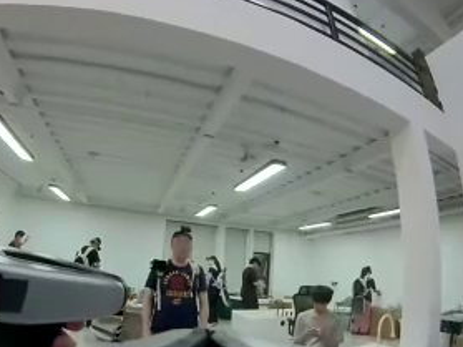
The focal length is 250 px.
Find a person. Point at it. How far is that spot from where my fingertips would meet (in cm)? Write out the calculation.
Where the fingertips would meet: at (195, 324), depth ≈ 10.7 cm
Person: at (178, 274), depth ≈ 204.4 cm
Ahead = object depth - fingertip depth = 204.4 - 10.7 = 193.7 cm
Right of the fingertips ≈ -26.4 cm
Down from the fingertips ≈ 51.8 cm
Distance = √(ahead² + right² + down²) = √(193.7² + (-26.4)² + 51.8²) = 202.2 cm
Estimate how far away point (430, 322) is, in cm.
138.8
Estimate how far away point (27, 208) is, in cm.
481.8
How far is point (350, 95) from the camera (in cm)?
162.4
